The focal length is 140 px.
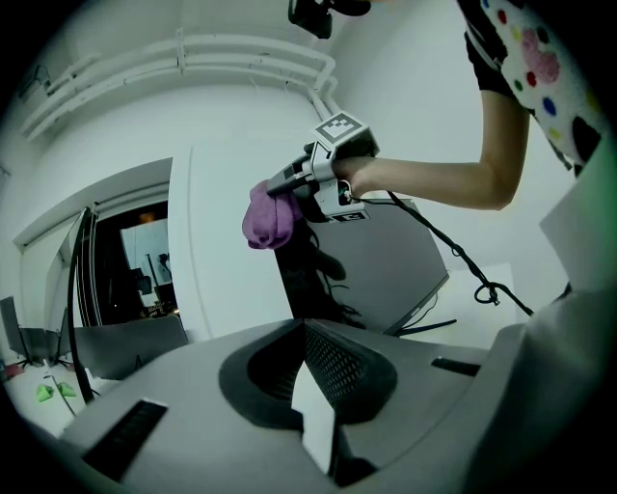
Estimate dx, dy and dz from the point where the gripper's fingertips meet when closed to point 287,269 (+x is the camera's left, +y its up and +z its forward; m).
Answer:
(0.043, 0.008, 0.166)

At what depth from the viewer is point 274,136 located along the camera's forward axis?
0.85 m

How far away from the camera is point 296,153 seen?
0.88 metres

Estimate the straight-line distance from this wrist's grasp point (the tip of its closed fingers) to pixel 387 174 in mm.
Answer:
200

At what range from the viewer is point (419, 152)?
31.18 inches

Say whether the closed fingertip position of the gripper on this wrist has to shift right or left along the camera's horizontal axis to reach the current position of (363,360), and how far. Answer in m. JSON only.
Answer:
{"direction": "right", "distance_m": 0.019}

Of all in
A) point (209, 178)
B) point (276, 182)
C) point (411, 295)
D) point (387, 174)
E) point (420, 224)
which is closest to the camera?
point (387, 174)

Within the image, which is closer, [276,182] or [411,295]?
[276,182]

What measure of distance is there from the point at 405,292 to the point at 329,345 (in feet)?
1.23

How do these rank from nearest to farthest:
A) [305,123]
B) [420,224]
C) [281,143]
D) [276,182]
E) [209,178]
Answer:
[276,182]
[420,224]
[209,178]
[281,143]
[305,123]

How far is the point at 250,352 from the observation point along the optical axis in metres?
0.06

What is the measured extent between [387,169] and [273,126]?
108.1 cm

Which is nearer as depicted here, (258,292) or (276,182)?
(276,182)

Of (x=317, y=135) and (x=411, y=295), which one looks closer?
(x=317, y=135)

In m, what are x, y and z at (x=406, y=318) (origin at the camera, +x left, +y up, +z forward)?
(-0.261, -0.190, 0.312)

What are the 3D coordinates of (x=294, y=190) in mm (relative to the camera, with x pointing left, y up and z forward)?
(23, 114, 286)

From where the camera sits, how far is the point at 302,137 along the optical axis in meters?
0.94

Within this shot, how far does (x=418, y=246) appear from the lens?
1.435ft

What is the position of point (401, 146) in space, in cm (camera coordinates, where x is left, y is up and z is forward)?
(-74.2, 77.8, 88.0)

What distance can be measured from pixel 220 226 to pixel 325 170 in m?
0.60

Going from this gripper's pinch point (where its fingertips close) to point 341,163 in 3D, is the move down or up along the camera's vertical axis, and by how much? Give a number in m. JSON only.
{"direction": "up", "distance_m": 0.177}

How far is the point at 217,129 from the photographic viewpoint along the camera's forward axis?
70.2cm

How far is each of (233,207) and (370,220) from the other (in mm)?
605

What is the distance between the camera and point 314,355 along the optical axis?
90mm

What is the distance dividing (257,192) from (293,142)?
34.72 inches

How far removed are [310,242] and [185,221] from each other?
603mm

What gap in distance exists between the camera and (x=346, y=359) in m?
0.07
